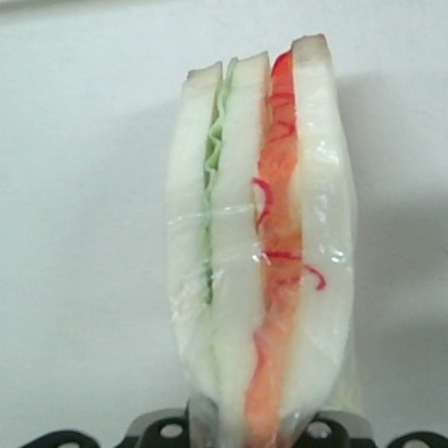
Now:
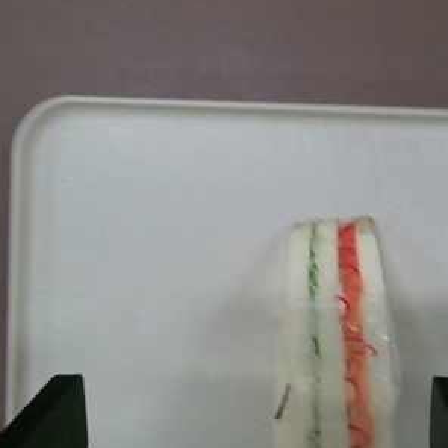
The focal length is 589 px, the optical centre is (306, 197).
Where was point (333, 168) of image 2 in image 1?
hidden
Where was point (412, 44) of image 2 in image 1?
out of view
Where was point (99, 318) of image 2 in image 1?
[27, 308]
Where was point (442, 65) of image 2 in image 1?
out of view
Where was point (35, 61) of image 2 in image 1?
out of view
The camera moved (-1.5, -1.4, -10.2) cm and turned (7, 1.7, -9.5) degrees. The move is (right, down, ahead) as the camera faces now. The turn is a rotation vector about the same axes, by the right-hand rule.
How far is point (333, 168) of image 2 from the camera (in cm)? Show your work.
Match in image 1: hidden, so can't triangulate
Depth by eye ≈ 34.2 cm
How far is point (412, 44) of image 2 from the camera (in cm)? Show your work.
Match in image 1: out of view, so can't triangulate
Depth by eye ≈ 34.2 cm
